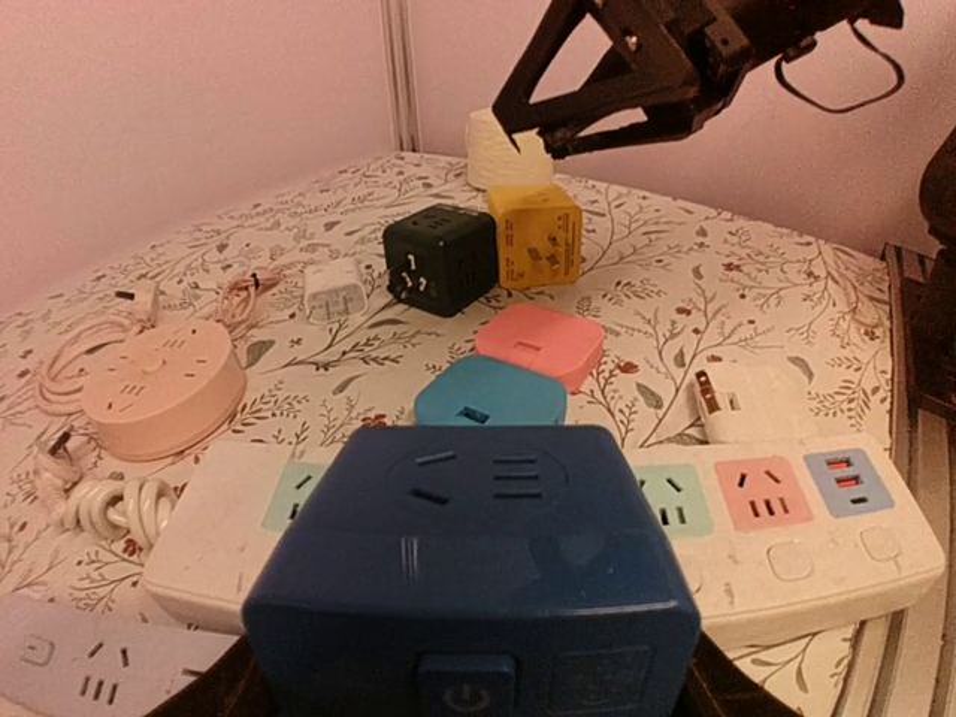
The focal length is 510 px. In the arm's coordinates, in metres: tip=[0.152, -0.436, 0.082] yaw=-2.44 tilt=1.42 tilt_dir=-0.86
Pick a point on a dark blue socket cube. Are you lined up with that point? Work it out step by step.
Dark blue socket cube: pixel (463, 571)
Where the gripper would land if lowered vertically: (474, 609)
Offset right in the image ≈ 0.001 m
Offset up in the image ≈ -0.015 m, ignoring height (the point only appears above the landing spot because of the viewpoint)
Image right, in the arm's axes = (cos(yaw), sin(yaw)) = (cos(-2.44), sin(-2.44)) = (-0.764, -0.645)
Image up, in the arm's axes = (-sin(yaw), cos(yaw)) = (0.645, -0.764)
Move = offset right × image right + offset up × image up = 0.001 × (-0.764, -0.645) + (-0.015) × (0.645, -0.764) = (-0.010, 0.011) m
Goal = tip + move = (0.152, -0.436) + (-0.010, 0.011) = (0.142, -0.425) m
Distance to move = √((-0.010)² + 0.011²) = 0.015 m
Lined up (within 0.02 m)? 0.015 < 0.02, so yes
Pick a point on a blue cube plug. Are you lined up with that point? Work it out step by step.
Blue cube plug: pixel (480, 392)
Where the gripper would land if lowered vertically: (474, 609)
Offset right in the image ≈ 0.001 m
Offset up in the image ≈ 0.143 m
Image right, in the arm's axes = (cos(yaw), sin(yaw)) = (cos(-2.44), sin(-2.44)) = (-0.764, -0.645)
Image up, in the arm's axes = (-sin(yaw), cos(yaw)) = (0.645, -0.764)
Move = offset right × image right + offset up × image up = 0.001 × (-0.764, -0.645) + 0.143 × (0.645, -0.764) = (0.091, -0.110) m
Goal = tip + move = (0.152, -0.436) + (0.091, -0.110) = (0.243, -0.546) m
Distance to move = √(0.091² + (-0.110)²) = 0.143 m
Lined up (within 0.02 m)? 0.143 ≥ 0.02, so no
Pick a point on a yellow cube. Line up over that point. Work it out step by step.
Yellow cube: pixel (539, 220)
Where the gripper would land if lowered vertically: (474, 609)
Offset right in the image ≈ 0.043 m
Offset up in the image ≈ 0.278 m
Image right, in the arm's axes = (cos(yaw), sin(yaw)) = (cos(-2.44), sin(-2.44)) = (-0.764, -0.645)
Image up, in the arm's axes = (-sin(yaw), cos(yaw)) = (0.645, -0.764)
Move = offset right × image right + offset up × image up = 0.043 × (-0.764, -0.645) + 0.278 × (0.645, -0.764) = (0.146, -0.240) m
Goal = tip + move = (0.152, -0.436) + (0.146, -0.240) = (0.298, -0.676) m
Distance to move = √(0.146² + (-0.240)²) = 0.281 m
Lined up already (within 0.02 m)? 0.281 ≥ 0.02, so no
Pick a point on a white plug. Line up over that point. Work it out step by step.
White plug: pixel (135, 675)
Where the gripper would land if lowered vertically: (474, 609)
Offset right in the image ≈ -0.109 m
Offset up in the image ≈ -0.011 m
Image right, in the arm's axes = (cos(yaw), sin(yaw)) = (cos(-2.44), sin(-2.44)) = (-0.764, -0.645)
Image up, in the arm's axes = (-sin(yaw), cos(yaw)) = (0.645, -0.764)
Move = offset right × image right + offset up × image up = -0.109 × (-0.764, -0.645) + (-0.011) × (0.645, -0.764) = (0.076, 0.079) m
Goal = tip + move = (0.152, -0.436) + (0.076, 0.079) = (0.228, -0.357) m
Distance to move = √(0.076² + 0.079²) = 0.110 m
Lined up already (within 0.02 m)? 0.110 ≥ 0.02, so no
